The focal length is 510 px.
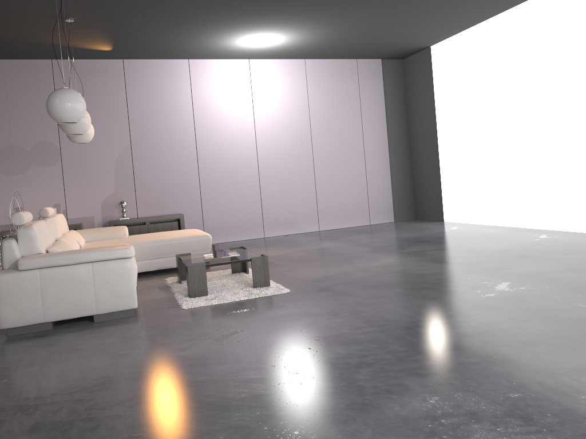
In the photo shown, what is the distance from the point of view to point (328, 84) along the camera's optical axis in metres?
8.92

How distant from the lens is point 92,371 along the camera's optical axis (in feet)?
8.86

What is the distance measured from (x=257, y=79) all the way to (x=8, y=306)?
5.82 meters

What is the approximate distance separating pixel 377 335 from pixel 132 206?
19.0 ft

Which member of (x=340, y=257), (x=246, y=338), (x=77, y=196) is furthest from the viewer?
(x=77, y=196)

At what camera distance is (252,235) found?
8462mm

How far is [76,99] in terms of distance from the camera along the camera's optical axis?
414cm

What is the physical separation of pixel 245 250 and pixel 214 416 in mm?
3030

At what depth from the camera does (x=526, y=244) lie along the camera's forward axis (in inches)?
221

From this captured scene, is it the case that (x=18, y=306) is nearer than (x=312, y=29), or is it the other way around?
(x=18, y=306)

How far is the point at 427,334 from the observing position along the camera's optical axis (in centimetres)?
284

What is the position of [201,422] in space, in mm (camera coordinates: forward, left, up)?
(2002, 360, -902)

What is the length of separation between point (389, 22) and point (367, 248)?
10.5 feet

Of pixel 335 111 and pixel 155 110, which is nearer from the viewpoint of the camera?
pixel 155 110

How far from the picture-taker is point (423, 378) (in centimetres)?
225

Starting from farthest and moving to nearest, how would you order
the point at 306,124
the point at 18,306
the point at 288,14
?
the point at 306,124 → the point at 288,14 → the point at 18,306

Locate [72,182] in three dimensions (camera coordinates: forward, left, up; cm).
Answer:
(756, 329, 18)

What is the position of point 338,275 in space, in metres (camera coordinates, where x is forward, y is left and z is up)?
(4.73, -0.42, -0.76)

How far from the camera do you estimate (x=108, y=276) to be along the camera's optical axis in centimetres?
374

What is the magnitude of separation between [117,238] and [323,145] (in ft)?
13.5

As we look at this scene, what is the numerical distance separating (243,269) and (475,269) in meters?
2.28

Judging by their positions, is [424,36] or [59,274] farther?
[424,36]

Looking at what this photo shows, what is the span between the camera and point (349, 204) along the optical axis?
905cm
